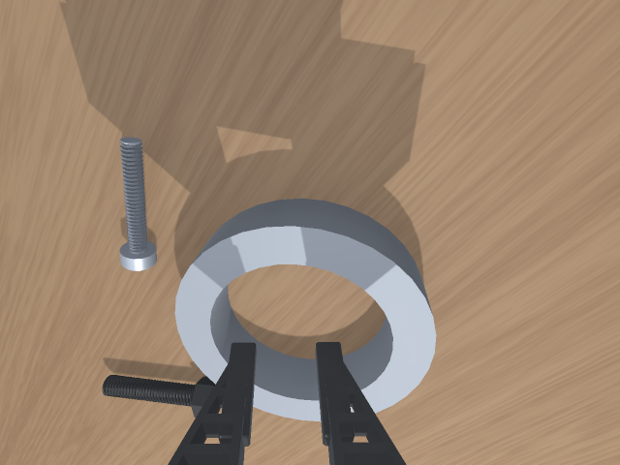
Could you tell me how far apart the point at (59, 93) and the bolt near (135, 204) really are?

The distance separating the point at (59, 93) and the bolt near (135, 204) is roughly 5.1 cm.

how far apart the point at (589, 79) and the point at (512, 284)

In the real scene, the point at (589, 79) and the point at (512, 284) are separated by 7.7 cm, point to point.

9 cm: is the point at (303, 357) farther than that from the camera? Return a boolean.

true

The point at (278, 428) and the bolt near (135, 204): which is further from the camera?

When the point at (278, 428) and the bolt near (135, 204) are compared by camera distance, the farther is the point at (278, 428).

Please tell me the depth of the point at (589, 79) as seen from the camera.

From the look of it, the point at (589, 79) is 10.9 cm from the camera.

